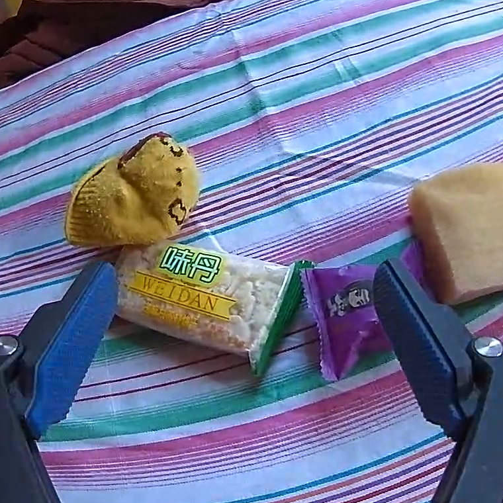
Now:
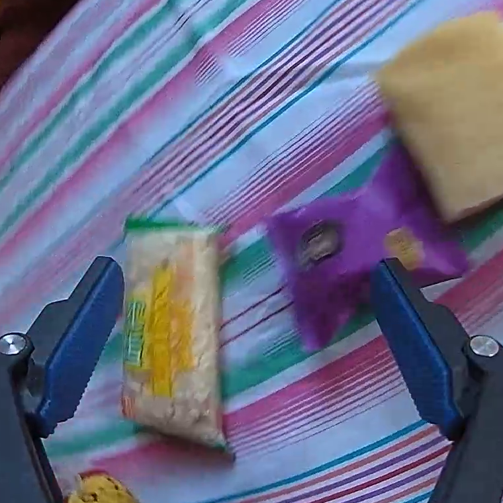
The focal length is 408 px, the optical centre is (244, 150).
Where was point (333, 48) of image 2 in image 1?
[378, 156]
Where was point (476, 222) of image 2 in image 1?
[462, 310]
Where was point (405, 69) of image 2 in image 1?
[444, 188]
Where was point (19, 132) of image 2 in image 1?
[44, 122]
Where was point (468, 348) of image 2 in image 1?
on the gripper
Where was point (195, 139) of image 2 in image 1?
[241, 191]
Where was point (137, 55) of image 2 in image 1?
[196, 100]
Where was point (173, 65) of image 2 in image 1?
[231, 122]
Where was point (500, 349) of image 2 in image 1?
on the gripper
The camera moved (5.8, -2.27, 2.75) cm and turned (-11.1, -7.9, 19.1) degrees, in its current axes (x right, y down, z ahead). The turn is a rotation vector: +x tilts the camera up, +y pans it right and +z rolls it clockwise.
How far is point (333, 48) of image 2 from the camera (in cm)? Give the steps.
Match in image 1: (378, 156)
Lens distortion: too large to triangulate
Estimated depth ≈ 18.9 cm
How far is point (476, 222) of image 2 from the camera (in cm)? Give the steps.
Match in image 1: (462, 310)
Lens distortion: too large to triangulate
Estimated depth ≈ 13.1 cm
